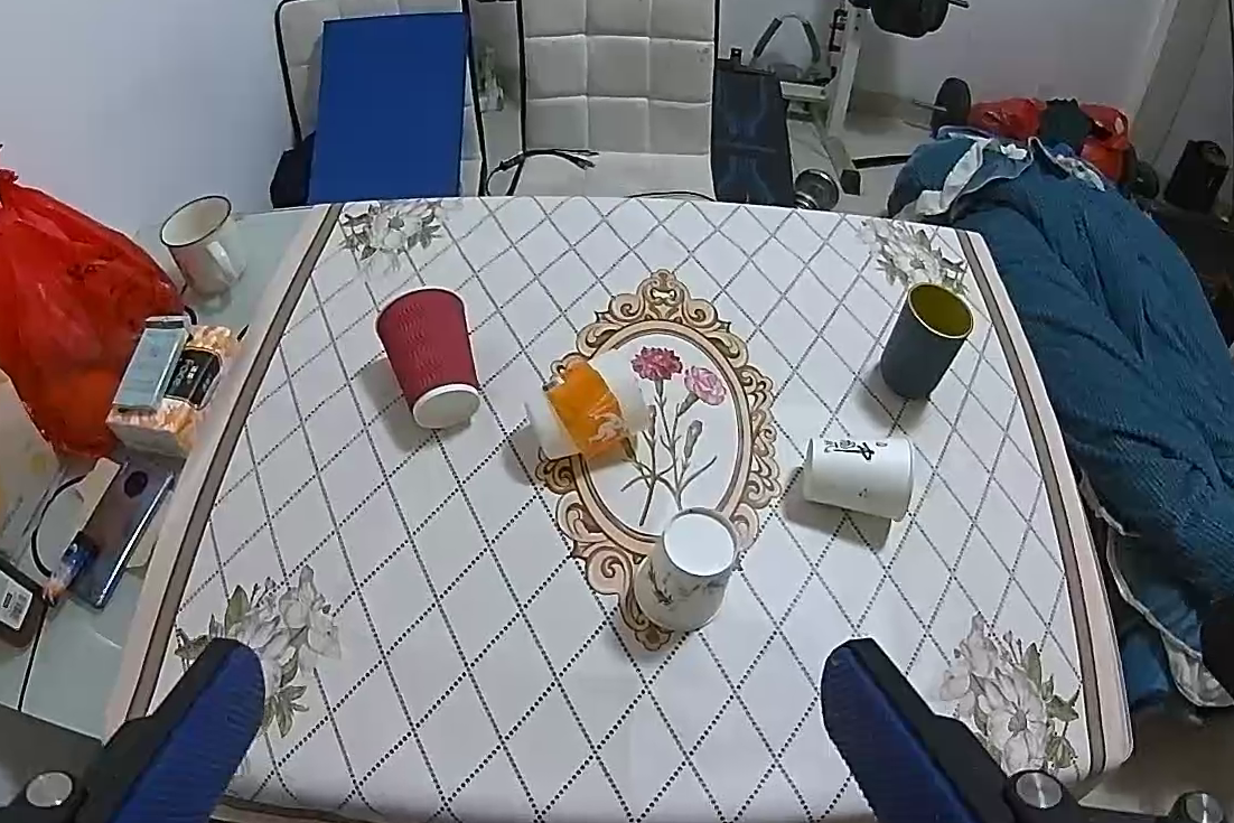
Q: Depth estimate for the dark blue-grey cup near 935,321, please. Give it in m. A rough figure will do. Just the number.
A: 0.57
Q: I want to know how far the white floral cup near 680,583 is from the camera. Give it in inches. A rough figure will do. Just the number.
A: 18
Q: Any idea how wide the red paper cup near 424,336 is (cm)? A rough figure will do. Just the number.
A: 7
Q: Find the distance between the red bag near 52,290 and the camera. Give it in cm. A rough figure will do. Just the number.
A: 55
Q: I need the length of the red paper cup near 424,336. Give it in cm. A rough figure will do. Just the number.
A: 13
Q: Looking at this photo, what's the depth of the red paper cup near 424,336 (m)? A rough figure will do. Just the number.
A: 0.60
